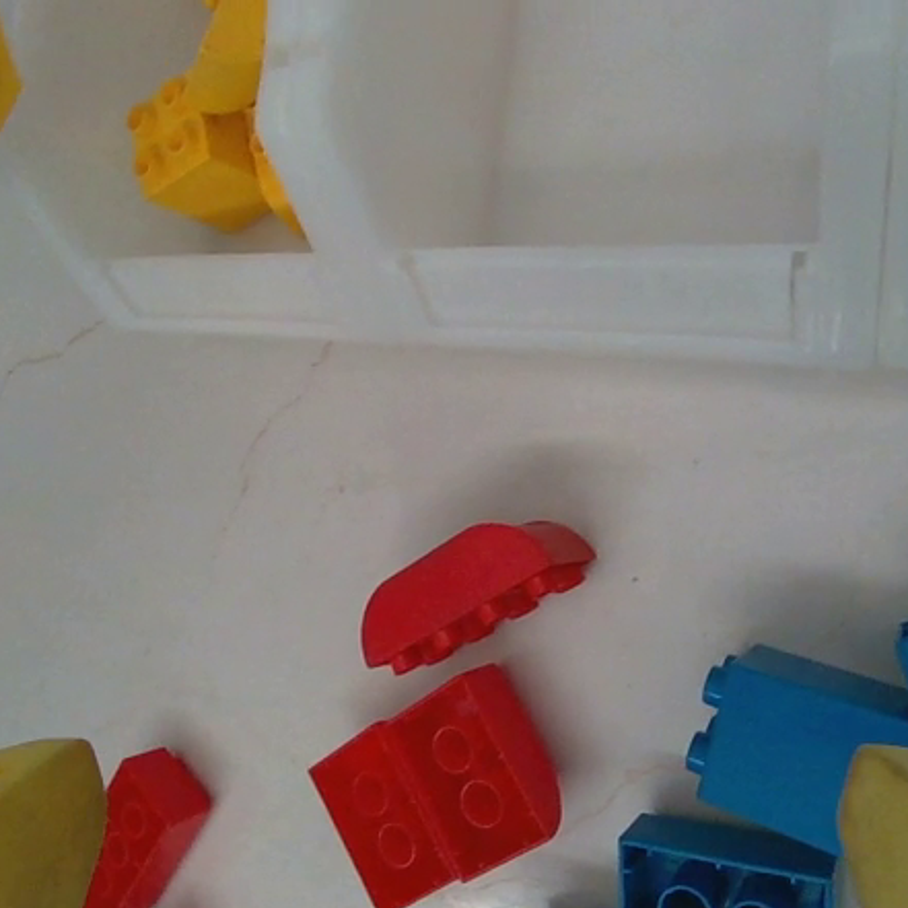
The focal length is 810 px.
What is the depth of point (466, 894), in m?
0.241
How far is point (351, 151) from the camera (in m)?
0.181
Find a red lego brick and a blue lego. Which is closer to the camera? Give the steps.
Red lego brick: pixel (161, 804), depth ≈ 28.0 cm
Blue lego: pixel (727, 906), depth ≈ 18.3 cm
Comparison: 18.3 < 28.0
Closer: blue lego
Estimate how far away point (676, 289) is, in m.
0.171
